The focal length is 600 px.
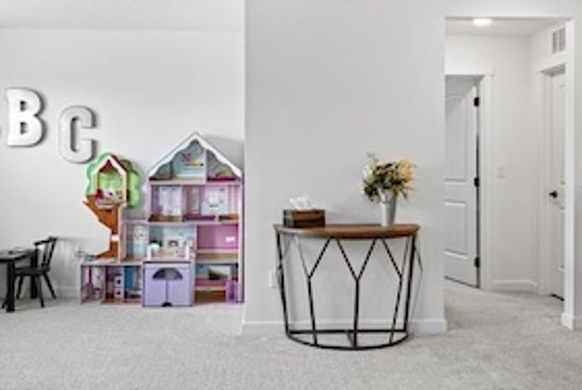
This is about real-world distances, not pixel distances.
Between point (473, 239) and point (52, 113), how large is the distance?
4326mm

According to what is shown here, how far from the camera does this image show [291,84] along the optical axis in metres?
4.39

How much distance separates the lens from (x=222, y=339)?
4.24 meters

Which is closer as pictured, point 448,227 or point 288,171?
point 288,171

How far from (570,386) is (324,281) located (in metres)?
1.73

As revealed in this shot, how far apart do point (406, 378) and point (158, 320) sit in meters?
2.18

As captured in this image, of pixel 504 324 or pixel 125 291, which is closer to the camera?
pixel 504 324

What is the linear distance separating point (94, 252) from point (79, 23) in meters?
2.11

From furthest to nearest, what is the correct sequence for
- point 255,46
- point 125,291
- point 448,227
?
point 448,227 > point 125,291 > point 255,46

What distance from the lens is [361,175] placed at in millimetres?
4429

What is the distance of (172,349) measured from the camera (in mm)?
4012

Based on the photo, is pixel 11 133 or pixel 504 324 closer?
pixel 504 324

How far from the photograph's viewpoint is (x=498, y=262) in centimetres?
601

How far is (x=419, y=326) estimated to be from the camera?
4.39m

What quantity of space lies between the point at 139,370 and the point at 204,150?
2432mm

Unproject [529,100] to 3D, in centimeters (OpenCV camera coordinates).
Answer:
(236, -93, 599)

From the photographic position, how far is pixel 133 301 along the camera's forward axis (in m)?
5.44

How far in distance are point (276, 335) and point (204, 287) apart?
1.39m

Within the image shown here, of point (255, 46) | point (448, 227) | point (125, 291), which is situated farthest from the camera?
point (448, 227)

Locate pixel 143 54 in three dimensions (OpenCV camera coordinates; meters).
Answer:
(-1.40, -1.33, 5.73)

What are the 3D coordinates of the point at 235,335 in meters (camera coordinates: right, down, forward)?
(-0.41, 1.01, 4.34)

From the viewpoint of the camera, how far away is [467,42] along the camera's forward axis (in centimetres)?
596

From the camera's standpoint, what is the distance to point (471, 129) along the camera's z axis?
619cm
